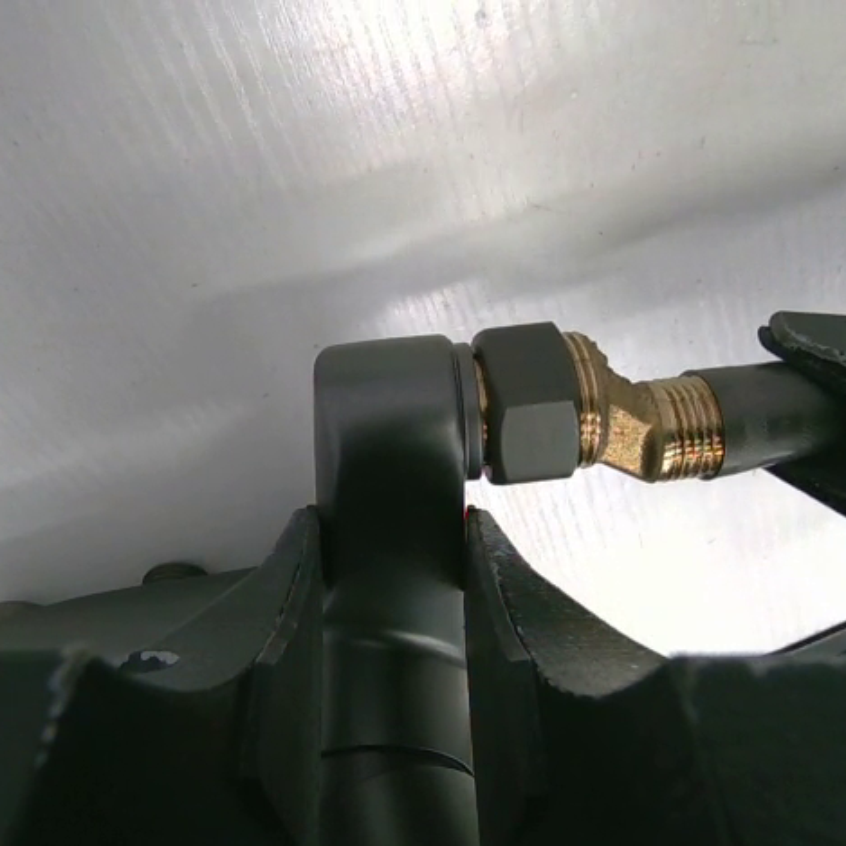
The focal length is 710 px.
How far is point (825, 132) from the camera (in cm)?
16.3
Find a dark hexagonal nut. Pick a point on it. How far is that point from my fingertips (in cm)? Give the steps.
Where the fingertips would meet: at (395, 530), depth ≈ 14.9 cm
Dark hexagonal nut: at (525, 361), depth ≈ 12.1 cm
Forward = object depth - fingertip depth = 12.1 - 14.9 = -2.8 cm
Right of the fingertips ≈ 2.3 cm
Down from the fingertips ≈ -3.2 cm
Straight-line distance = sqrt(forward^2 + right^2 + down^2) = sqrt((-2.8)^2 + 2.3^2 + (-3.2)^2) = 4.8 cm
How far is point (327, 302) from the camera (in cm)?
16.2
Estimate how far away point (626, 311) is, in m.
0.179
